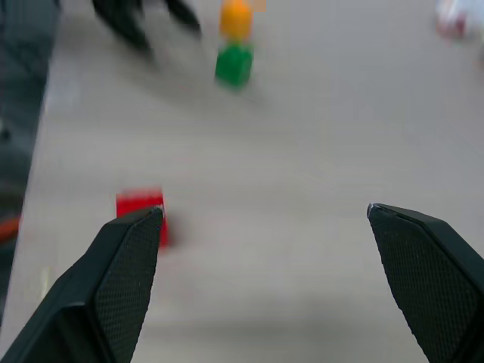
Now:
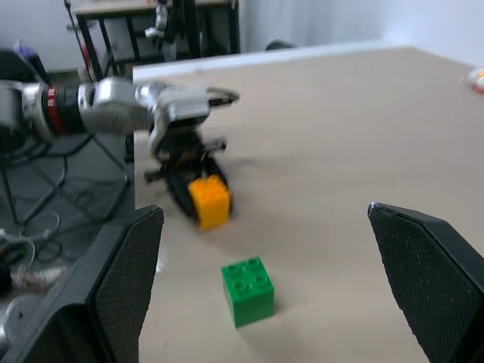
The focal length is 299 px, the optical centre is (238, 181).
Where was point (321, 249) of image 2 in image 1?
[218, 119]
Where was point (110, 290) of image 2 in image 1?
on the gripper
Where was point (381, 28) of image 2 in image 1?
out of view
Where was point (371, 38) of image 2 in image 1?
out of view
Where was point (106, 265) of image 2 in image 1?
on the gripper
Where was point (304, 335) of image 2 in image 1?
[174, 175]
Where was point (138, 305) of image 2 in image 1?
on the gripper
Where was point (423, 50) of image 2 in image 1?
out of view
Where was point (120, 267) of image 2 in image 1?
on the gripper
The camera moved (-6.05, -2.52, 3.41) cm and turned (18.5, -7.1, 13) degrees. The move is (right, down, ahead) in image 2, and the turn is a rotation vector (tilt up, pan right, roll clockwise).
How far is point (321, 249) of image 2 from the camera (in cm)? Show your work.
Match in image 1: (218, 119)
Lens distortion: small
Without the rotation = (218, 119) rotated by (-18.5, 7.1, -13) degrees = (253, 218)
Parallax in x = 253 - 321 = -68 px
Pixels from centre = 253 - 238 = 15 px
Depth = (focal length * move right - pixels from centre * move ahead) / parallax = (299 * (-6.05) - 15 * 3.41) / (-68) = (-1808.95 - 51.15) / (-68) = -1860.1 / (-68) = 27.4 cm
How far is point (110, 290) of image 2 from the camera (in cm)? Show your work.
Match in image 1: it moves with the camera, so can't triangulate
Depth: about 6.1 cm
